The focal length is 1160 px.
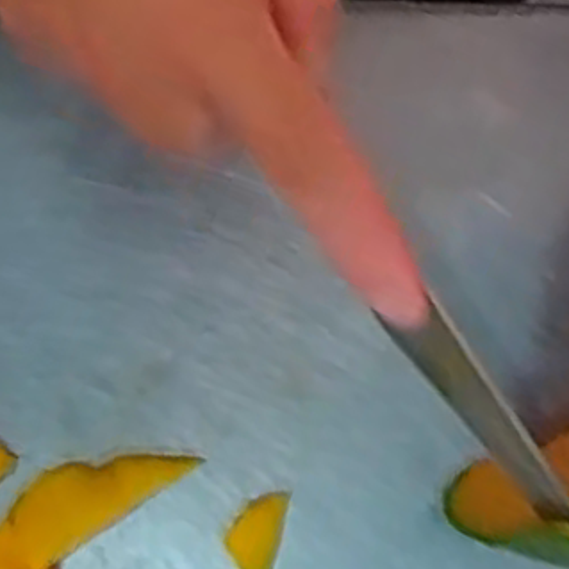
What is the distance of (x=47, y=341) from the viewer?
1.161ft

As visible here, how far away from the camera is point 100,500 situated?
0.34 m

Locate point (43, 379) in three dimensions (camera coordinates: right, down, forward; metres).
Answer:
(-0.073, 0.028, 0.352)

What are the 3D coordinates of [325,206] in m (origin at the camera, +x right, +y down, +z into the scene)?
(0.009, -0.017, 0.258)

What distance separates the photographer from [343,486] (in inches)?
13.97

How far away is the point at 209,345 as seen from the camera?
0.36m

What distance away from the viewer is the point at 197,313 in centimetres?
36.1

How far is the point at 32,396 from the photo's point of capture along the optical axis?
350 millimetres

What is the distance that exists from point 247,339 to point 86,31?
5.49 inches

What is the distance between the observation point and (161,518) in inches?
13.76

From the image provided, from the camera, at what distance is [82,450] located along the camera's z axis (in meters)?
0.35

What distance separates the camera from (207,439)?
1.166 ft

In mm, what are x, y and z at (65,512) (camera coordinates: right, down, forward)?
(-62, 64, 334)
